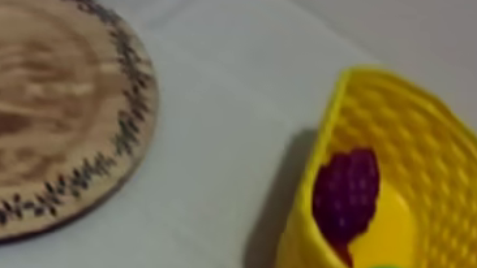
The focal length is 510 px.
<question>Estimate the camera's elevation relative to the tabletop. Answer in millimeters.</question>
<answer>~321 millimeters.</answer>
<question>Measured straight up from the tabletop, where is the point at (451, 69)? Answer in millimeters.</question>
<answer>~49 millimeters.</answer>
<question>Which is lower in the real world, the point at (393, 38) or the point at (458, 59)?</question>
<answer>The point at (393, 38).</answer>
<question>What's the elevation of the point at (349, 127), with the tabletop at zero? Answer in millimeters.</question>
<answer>~39 millimeters.</answer>
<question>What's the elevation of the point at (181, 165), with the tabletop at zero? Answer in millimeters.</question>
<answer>~0 millimeters.</answer>
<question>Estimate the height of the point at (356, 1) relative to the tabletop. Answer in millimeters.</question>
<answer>~44 millimeters.</answer>
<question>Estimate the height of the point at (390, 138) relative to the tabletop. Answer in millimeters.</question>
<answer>~45 millimeters.</answer>
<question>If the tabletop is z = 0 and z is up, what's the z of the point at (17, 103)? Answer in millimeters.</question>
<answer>~0 millimeters.</answer>
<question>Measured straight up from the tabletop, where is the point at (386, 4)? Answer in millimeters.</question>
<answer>~64 millimeters.</answer>
